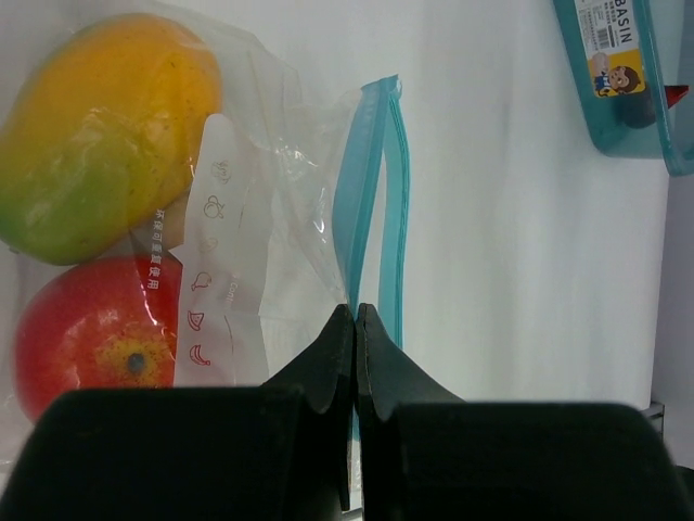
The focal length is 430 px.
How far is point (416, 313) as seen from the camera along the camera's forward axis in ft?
1.06

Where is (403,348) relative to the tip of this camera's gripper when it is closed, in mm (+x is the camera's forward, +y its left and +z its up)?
(169, -38, -47)

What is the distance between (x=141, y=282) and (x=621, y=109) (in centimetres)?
46.9

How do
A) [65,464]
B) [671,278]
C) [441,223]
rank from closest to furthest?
[65,464] → [441,223] → [671,278]

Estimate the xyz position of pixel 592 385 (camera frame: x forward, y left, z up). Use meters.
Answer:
(0.514, -0.294, -0.153)

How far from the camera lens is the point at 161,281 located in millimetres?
168

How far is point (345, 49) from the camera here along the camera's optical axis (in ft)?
0.90

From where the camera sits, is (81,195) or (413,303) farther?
(413,303)

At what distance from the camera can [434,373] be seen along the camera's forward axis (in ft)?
1.12

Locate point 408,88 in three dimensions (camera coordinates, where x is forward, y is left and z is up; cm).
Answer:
(30.7, -4.1, 12.6)

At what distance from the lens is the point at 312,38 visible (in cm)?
25.9

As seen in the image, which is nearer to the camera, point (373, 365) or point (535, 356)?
point (373, 365)

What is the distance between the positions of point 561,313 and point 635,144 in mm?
194

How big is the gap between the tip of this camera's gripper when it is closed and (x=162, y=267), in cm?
8.1

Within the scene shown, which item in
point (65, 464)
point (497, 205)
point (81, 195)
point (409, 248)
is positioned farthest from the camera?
point (497, 205)

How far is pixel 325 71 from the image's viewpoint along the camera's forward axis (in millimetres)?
266

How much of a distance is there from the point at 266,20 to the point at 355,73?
66 millimetres

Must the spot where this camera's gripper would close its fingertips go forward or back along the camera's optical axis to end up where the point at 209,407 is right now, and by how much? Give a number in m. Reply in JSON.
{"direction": "back", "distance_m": 0.116}

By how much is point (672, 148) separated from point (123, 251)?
0.48 meters

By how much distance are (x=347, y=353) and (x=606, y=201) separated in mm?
522

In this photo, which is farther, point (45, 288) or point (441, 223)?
point (441, 223)

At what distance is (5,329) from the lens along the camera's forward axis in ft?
0.59

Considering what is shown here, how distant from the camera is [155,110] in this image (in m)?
0.16

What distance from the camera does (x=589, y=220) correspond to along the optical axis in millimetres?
485

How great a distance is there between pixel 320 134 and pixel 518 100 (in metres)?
0.23

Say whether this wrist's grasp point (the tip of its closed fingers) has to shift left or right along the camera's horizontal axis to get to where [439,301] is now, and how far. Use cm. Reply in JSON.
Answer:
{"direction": "right", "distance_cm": 6.9}

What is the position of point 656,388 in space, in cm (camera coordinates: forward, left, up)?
(66.0, -47.9, -20.0)
